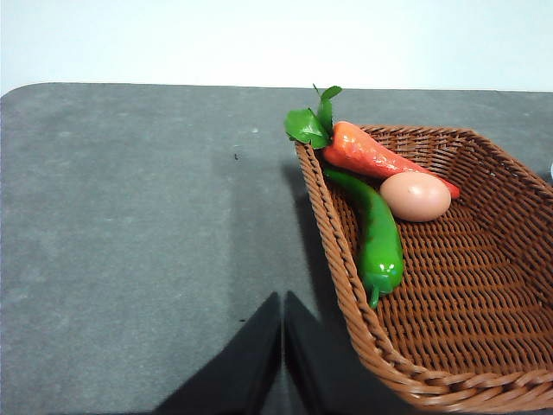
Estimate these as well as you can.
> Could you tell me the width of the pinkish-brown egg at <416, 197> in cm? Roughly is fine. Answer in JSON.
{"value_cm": 6}
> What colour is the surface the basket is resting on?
The surface is dark grey.
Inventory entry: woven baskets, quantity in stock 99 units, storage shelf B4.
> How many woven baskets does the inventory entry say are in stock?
99 units
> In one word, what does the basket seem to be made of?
Wicker
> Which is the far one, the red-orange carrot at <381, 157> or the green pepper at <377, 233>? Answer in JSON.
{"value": "red-orange carrot"}
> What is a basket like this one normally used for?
It is normally used for holding or carrying things such as food.
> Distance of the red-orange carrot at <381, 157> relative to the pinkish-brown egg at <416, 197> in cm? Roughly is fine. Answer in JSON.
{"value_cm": 5}
